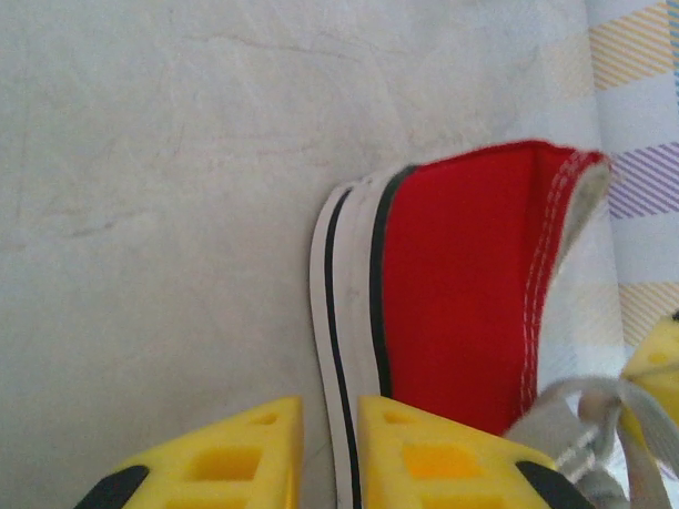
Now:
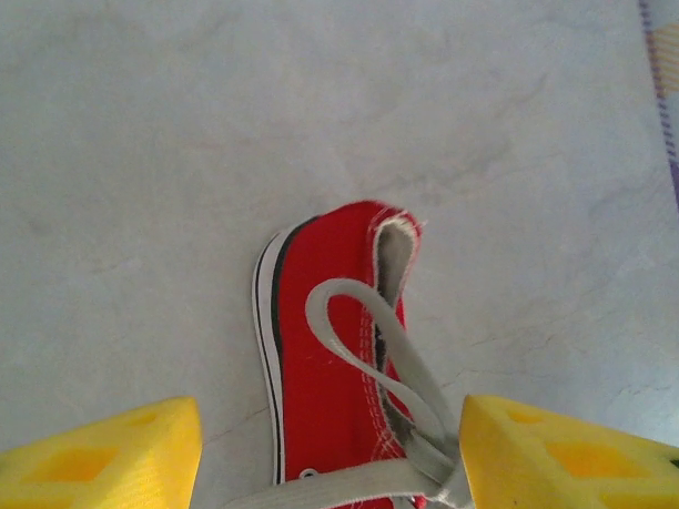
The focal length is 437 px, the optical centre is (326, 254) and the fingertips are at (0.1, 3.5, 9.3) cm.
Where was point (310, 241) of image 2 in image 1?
[430, 194]
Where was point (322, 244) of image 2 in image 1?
[461, 201]
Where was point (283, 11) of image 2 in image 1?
out of view
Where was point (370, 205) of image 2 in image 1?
[544, 147]
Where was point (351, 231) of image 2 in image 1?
[519, 182]
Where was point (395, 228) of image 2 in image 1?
[599, 182]
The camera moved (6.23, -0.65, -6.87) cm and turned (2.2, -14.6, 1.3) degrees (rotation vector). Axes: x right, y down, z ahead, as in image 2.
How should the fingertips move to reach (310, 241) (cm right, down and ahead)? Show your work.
Match in image 1: (430, 194)
Lens distortion: small
Without the rotation = (430, 194) rotated by (-2.2, 14.6, -1.3) degrees = (556, 202)
Disparity in x = 556 − 310 = 246 px
Pixels from centre = 556 − 326 = 230 px
Depth = (focal length × move right − pixels from centre × move ahead) / disparity = (437 × 6.23 − 230 × (-6.87)) / 246 = (2722.51 − (-1580.1)) / 246 = 4302.61 / 246 = 17.5 cm
Right of the camera = (x − centre x) × depth / focal length = (310 − 326) × 17.5 / 437 = -0.6 cm
Down from the camera = (y − centre y) × depth / focal length = (241 − 254) × 17.5 / 437 = -0.5 cm
From the fingertips = (right, down, depth) − fingertips = (-0.6, -0.5, 17.5) − (0.1, 3.5, 9.3) = (-0.7, -4.0, 8.2) cm
Would the fingertips close on that exact spot? no
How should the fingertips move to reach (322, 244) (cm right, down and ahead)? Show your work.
Match in image 1: (461, 201)
Lens distortion: small
Without the rotation = (461, 201) rotated by (-2.2, 14.6, -1.3) degrees = (594, 208)
Disparity in x = 594 − 322 = 272 px
Pixels from centre = 594 − 326 = 268 px
Depth = (focal length × move right − pixels from centre × move ahead) / disparity = (437 × 6.23 − 268 × (-6.87)) / 272 = (2722.51 − (-1841.16)) / 272 = 4563.67 / 272 = 16.8 cm
Right of the camera = (x − centre x) × depth / focal length = (322 − 326) × 16.8 / 437 = -0.2 cm
Down from the camera = (y − centre y) × depth / focal length = (244 − 254) × 16.8 / 437 = -0.4 cm
From the fingertips = (right, down, depth) − fingertips = (-0.2, -0.4, 16.8) − (0.1, 3.5, 9.3) = (-0.3, -3.9, 7.5) cm
Would the fingertips close on that exact spot? no
